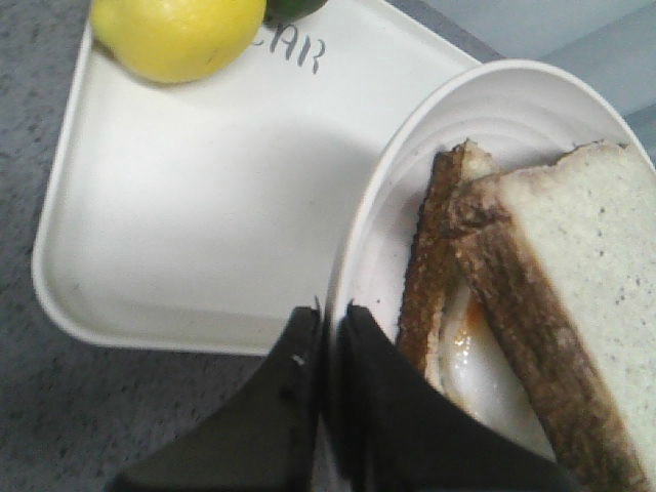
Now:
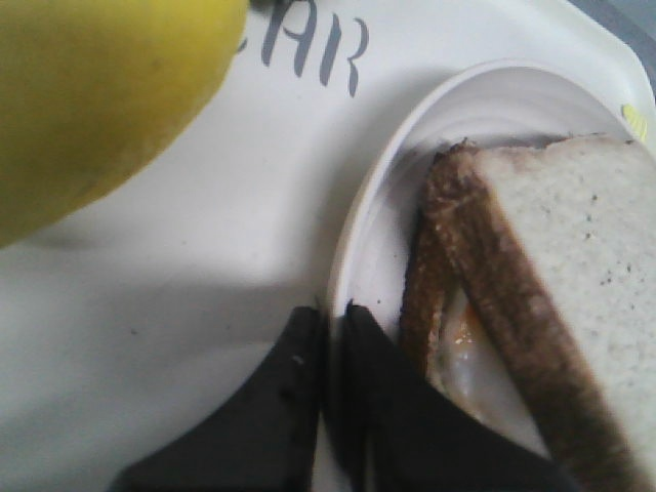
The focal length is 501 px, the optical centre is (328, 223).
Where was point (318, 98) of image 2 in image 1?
[296, 72]
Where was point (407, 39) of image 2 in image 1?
[349, 53]
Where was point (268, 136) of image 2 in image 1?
[270, 83]
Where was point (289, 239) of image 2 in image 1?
[278, 130]
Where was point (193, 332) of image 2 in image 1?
[233, 153]
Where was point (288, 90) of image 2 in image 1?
[281, 66]
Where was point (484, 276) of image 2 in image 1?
moved
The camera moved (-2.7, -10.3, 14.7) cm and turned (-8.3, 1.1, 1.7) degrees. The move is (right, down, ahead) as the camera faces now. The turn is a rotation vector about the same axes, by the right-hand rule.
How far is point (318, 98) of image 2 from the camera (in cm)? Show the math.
Same point in image 1: (296, 72)
Lens distortion: small
Corrected for the turn = (296, 72) rotated by (8.3, -1.1, -1.7) degrees = (278, -10)
Parallax in y = -10 - 98 = -108 px
Pixels from centre = -10 - 223 = -233 px
Depth = (focal length * move down - pixels from centre * move ahead) / parallax = (501 * (-10.3) - (-233) * 14.7) / (-108) = (-5160.3 - (-3425.1)) / (-108) = -1735.2 / (-108) = 16.1 cm
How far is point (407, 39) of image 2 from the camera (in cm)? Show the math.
Same point in image 1: (349, 53)
Lens distortion: small
Corrected for the turn = (349, 53) rotated by (8.3, -1.1, -1.7) degrees = (334, -33)
Parallax in x = 334 - 407 = -73 px
Pixels from centre = 334 - 328 = 6 px
Depth = (focal length * move right - pixels from centre * move ahead) / parallax = (501 * (-2.7) - 6 * 14.7) / (-73) = (-1352.7 - 88.2) / (-73) = -1440.9 / (-73) = 19.7 cm
